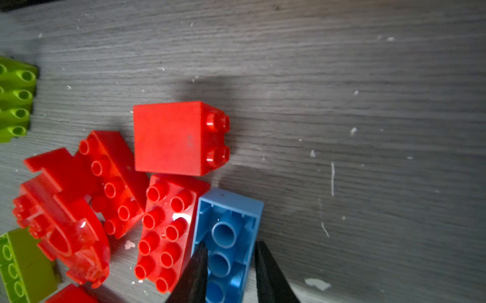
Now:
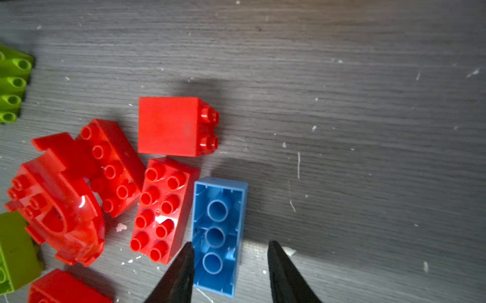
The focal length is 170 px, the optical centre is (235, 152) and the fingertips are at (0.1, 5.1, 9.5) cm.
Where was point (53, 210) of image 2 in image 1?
[56, 231]
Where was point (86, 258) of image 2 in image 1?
[95, 279]
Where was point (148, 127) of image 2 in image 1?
[145, 141]
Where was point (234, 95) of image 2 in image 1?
[246, 94]
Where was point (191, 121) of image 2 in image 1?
[194, 131]
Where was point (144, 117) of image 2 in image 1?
[141, 129]
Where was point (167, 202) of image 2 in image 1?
[172, 227]
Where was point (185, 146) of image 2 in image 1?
[188, 162]
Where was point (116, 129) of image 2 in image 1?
[117, 140]
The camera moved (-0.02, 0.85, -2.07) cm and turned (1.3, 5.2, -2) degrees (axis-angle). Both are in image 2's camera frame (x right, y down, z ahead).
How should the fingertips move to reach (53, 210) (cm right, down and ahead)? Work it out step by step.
Match in image 1: (56, 231)
Lens distortion: small
Without the rotation = (56, 231) rotated by (-1.3, -5.2, 2) degrees = (14, 238)
Parallax in x = 14 - 53 = -39 px
Pixels from centre = 14 - 235 = -221 px
Depth = (focal length * move right - pixels from centre * move ahead) / parallax = (170 * (-0.02) - (-221) * (-2.07)) / (-39) = (-3.4 - 457.47) / (-39) = -460.87 / (-39) = 11.8 cm
Right of the camera: about -12.7 cm
Down from the camera: about 3.8 cm
Offset = (right, down, depth) - fingertips = (-12.7, 3.8, 11.8) - (0.1, 5.1, 9.5) = (-12.8, -1.3, 2.3) cm
Between the fingers? no
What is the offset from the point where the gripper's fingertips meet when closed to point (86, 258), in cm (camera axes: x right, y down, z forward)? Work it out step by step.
Match in image 1: (95, 279)
Lens distortion: small
Without the rotation = (95, 279) rotated by (-1.3, -5.2, 2) degrees = (59, 291)
Parallax in y = 291 - 258 = 33 px
Pixels from centre = 291 - 152 = 139 px
Depth = (focal length * move down - pixels from centre * move ahead) / parallax = (170 * 0.85 - 139 * (-2.07)) / 33 = (144.5 - (-287.73)) / 33 = 432.23 / 33 = 13.1 cm
Right of the camera: about -11.4 cm
Down from the camera: about 7.6 cm
Offset = (right, down, depth) - fingertips = (-11.4, 7.6, 13.1) - (0.1, 5.1, 9.5) = (-11.5, 2.5, 3.6) cm
Between the fingers? no
